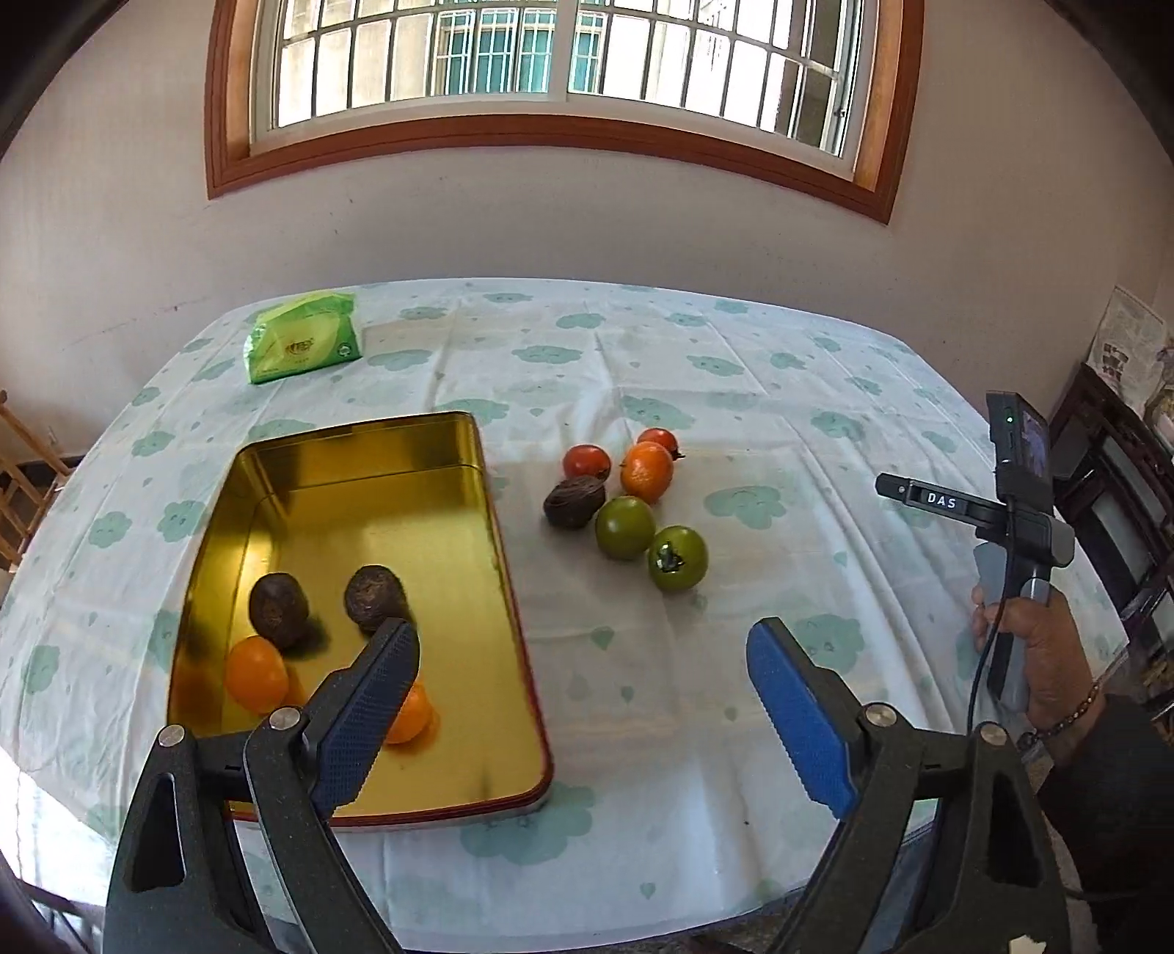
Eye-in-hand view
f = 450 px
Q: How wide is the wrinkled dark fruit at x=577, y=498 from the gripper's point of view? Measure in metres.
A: The wrinkled dark fruit at x=577, y=498 has a width of 0.039 metres.
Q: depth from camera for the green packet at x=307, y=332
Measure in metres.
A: The camera sees the green packet at x=307, y=332 at a depth of 0.389 metres.
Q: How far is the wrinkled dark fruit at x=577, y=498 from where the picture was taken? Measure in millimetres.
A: The wrinkled dark fruit at x=577, y=498 sits 274 millimetres from the camera.
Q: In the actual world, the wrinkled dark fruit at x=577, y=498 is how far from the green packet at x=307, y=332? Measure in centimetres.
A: The straight-line distance between the wrinkled dark fruit at x=577, y=498 and the green packet at x=307, y=332 is 35.5 centimetres.
